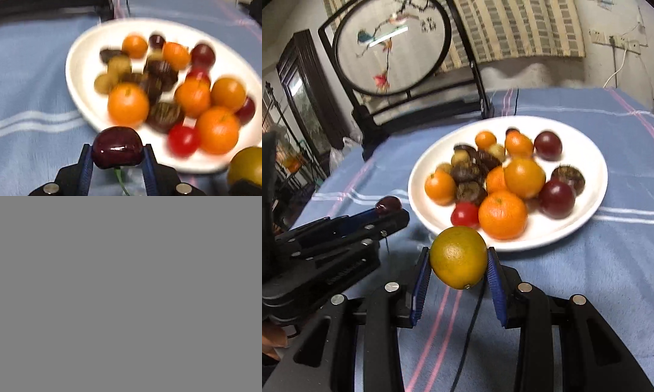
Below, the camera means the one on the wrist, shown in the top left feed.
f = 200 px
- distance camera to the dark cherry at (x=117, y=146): 10.9 cm
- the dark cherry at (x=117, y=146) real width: 2.9 cm
